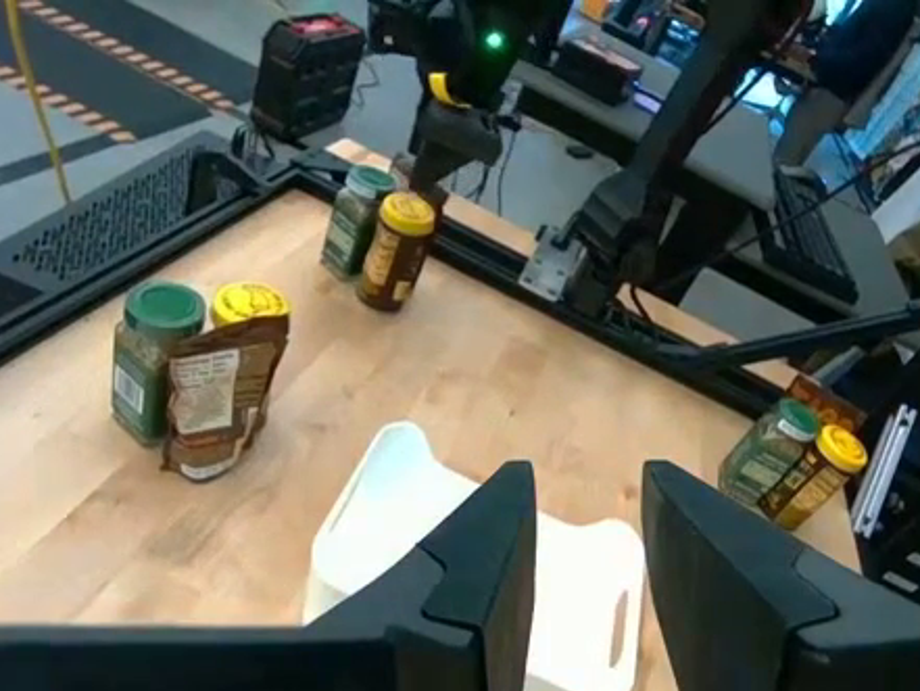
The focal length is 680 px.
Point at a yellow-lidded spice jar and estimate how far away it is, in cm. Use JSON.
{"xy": [395, 261], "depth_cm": 63.4}
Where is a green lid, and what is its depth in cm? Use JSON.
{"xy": [167, 305], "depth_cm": 40.9}
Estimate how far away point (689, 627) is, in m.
0.084
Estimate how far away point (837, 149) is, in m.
4.205
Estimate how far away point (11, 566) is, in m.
0.367
